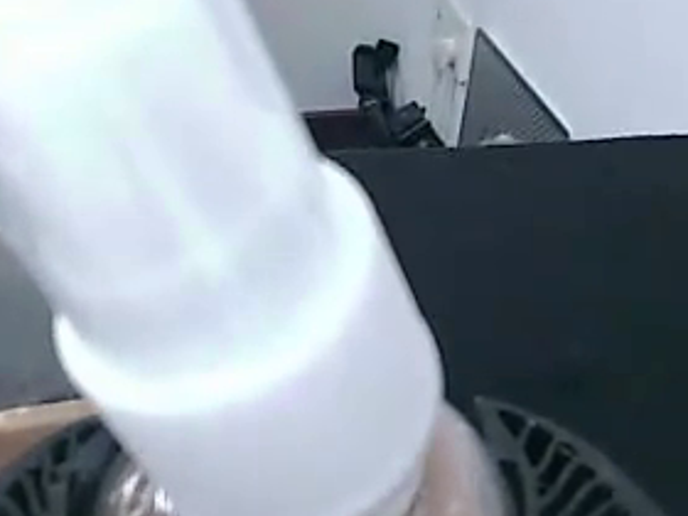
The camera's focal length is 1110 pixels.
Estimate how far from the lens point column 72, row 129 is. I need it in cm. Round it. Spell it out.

seven centimetres

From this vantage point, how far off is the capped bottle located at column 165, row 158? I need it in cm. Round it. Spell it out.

eight centimetres

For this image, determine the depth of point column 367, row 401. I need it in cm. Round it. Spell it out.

nine centimetres

